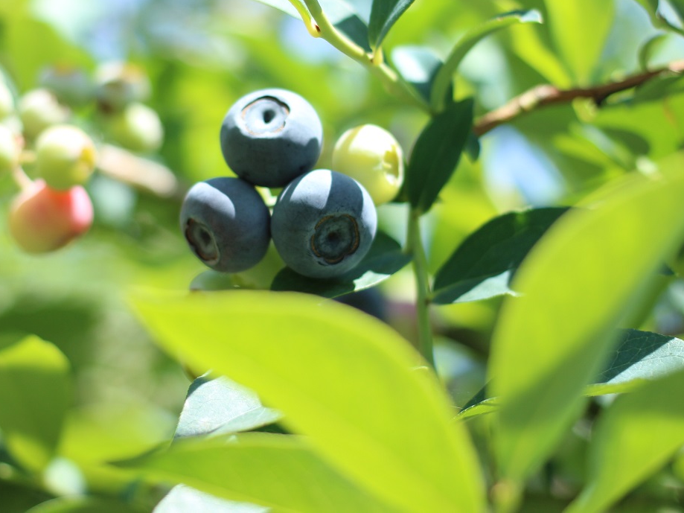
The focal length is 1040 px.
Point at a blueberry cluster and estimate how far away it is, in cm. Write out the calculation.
Location: (302, 205)
Endpoints: (222, 121), (340, 273)
Apparent size = √((340 − 222)² + (273 − 121)²) = 192 px
True size ≈ 2.7 cm
Distance from the camera = focal length × true size ÷ apparent size = 1040 × 2.7 ÷ 192 = 14.6 cm
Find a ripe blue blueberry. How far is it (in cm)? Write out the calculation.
Location: (324, 223)
Endpoints: (298, 272), (348, 176)
Apparent size = √((348 − 298)² + (272 − 176)²) = 108 px
True size ≈ 1.5 cm
Distance from the camera = focal length × true size ÷ apparent size = 1040 × 1.5 ÷ 108 = 14.4 cm
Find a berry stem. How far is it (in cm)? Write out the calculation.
Location: (421, 287)
Endpoints: (412, 208), (434, 369)
Apparent size = √((434 − 412)² + (369 − 208)²) = 162 px
True size ≈ 2.4 cm
Distance from the camera = focal length × true size ÷ apparent size = 1040 × 2.4 ÷ 162 = 15.4 cm
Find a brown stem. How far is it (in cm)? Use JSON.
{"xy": [570, 94], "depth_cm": 17.5}
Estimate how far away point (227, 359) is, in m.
0.096
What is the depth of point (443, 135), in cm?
15.7
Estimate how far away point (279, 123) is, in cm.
14.9
